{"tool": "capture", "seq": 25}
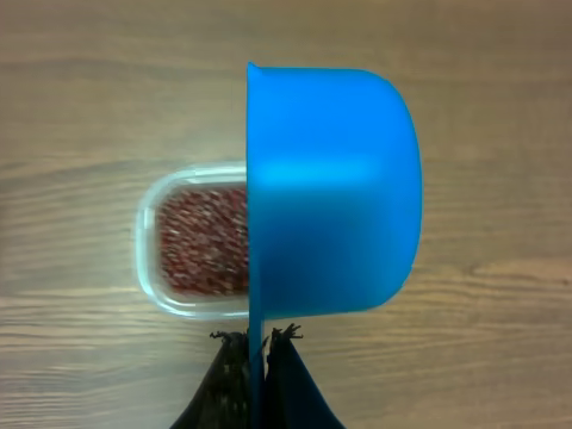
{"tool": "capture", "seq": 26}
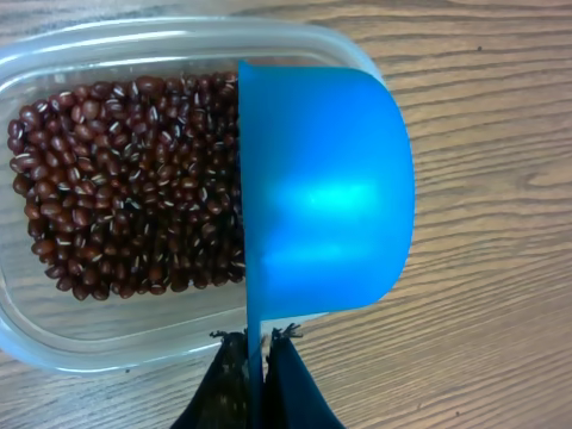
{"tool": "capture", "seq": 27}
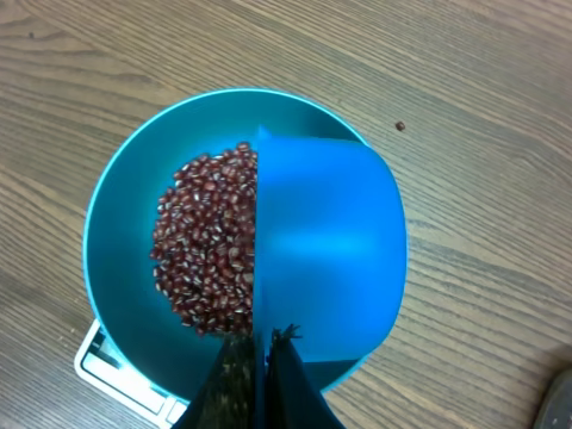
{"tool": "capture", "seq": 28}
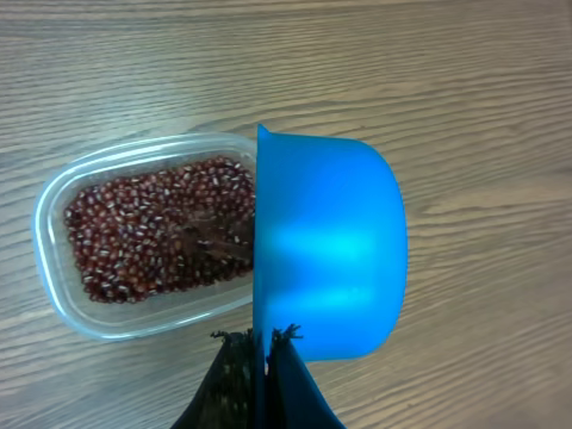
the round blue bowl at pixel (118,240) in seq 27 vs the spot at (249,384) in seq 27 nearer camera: the spot at (249,384) in seq 27
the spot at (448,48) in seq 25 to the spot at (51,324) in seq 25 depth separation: 4 inches
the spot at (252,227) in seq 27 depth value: 10 inches
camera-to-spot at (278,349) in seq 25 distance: 3 inches
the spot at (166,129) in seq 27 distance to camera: 8 inches
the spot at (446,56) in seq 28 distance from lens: 16 inches
